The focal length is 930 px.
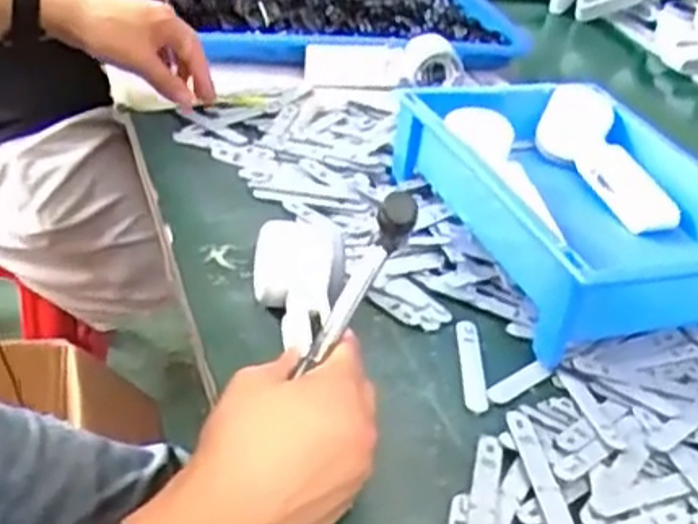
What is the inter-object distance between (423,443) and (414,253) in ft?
0.662

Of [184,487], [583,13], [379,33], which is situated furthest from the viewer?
[583,13]

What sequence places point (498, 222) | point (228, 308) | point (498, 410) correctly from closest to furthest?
point (498, 410) < point (228, 308) < point (498, 222)

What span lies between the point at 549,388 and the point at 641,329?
9.1 cm

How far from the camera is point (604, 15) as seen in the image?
1446 millimetres

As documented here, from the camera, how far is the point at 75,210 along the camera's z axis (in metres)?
1.182

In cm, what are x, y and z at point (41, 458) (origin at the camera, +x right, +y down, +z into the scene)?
(-25.3, 16.1, 78.0)

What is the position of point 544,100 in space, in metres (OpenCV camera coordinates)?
(0.183, -0.152, 0.864)

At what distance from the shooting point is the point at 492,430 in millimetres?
581

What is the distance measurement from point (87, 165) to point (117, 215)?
2.96 inches

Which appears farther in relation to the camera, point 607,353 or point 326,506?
point 607,353

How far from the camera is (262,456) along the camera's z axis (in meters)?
0.459

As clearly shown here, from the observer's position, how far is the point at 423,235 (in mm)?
747

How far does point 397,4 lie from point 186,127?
451 millimetres

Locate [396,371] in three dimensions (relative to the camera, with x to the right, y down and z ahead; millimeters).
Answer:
(32, 73, 622)

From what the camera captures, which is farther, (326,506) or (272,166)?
(272,166)

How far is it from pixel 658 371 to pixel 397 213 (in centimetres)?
24.2

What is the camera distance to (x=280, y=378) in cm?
50.4

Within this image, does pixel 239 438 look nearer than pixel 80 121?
Yes

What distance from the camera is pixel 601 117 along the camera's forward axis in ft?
2.772

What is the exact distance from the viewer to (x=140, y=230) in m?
1.239

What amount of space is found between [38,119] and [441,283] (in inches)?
25.34

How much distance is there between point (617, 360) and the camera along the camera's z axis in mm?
650
